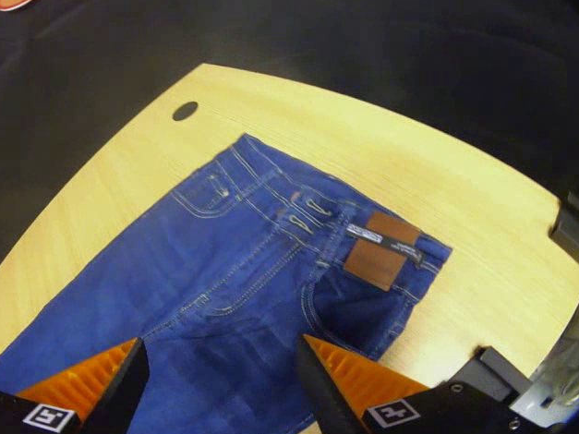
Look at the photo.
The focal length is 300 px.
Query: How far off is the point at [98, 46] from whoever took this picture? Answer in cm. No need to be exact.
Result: The camera is 34 centimeters from the point at [98, 46].
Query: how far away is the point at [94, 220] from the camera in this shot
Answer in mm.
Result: It's 374 millimeters away.
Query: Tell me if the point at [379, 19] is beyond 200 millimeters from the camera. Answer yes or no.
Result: Yes.
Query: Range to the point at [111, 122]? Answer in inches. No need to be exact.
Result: Close to 19 inches.
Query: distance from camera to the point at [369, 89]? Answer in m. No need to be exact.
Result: Its depth is about 0.64 meters.
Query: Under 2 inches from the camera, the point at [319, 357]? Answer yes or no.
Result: No.
